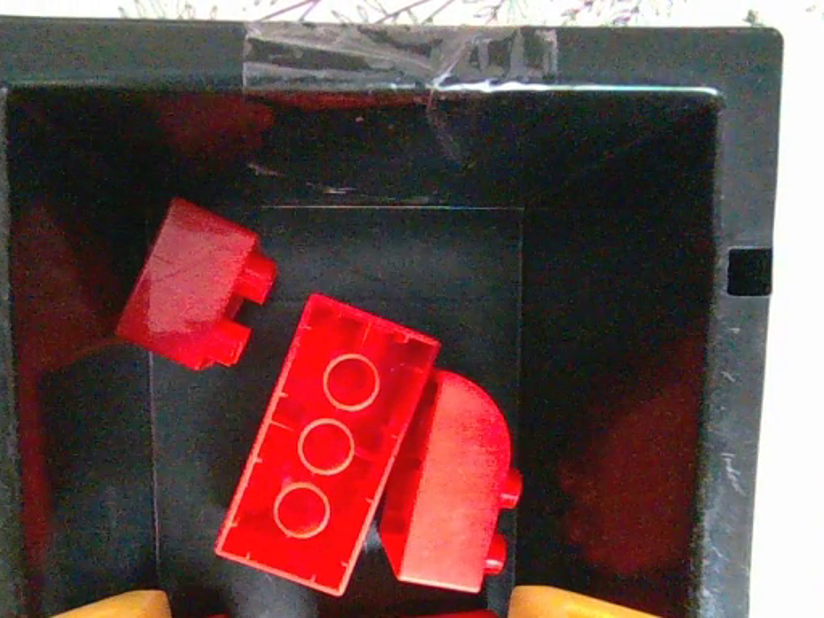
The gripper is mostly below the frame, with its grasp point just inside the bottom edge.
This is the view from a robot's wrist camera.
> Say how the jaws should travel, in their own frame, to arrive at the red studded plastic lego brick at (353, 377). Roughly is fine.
The three-part move needed to put the fingertips on the red studded plastic lego brick at (353, 377) is 3 mm to the right, 12 mm up and 60 mm forward.
